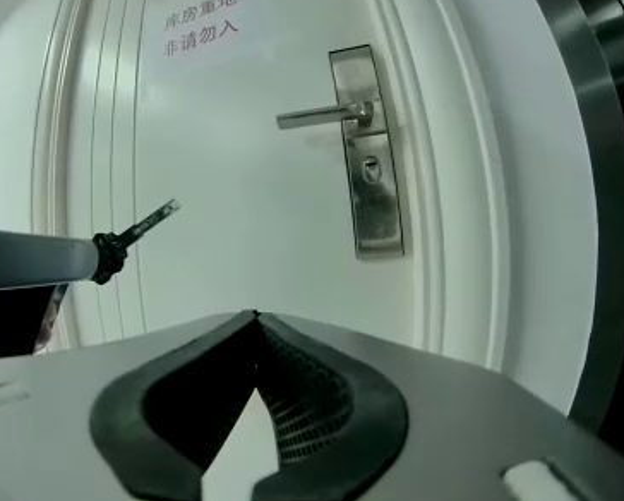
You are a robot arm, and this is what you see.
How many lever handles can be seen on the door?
One handle
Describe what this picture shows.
A gripper with dark, curved fingers is in front of a white door that has a metal lever handle and red Chinese writing near the top, with a grey rod-like object reaching in from the left.
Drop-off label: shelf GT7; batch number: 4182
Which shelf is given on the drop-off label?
The drop-off label gives shelf GT7.
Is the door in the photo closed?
Yes, the door is closed.
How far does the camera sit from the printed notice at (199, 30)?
Approximately 36.5 cm.
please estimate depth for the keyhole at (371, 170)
Roughly 36.2 cm from the viewpoint.
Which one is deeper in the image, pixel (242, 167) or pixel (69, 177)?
Pixel (69, 177) is further away.
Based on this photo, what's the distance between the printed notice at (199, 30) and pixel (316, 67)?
Around 27.6 cm.
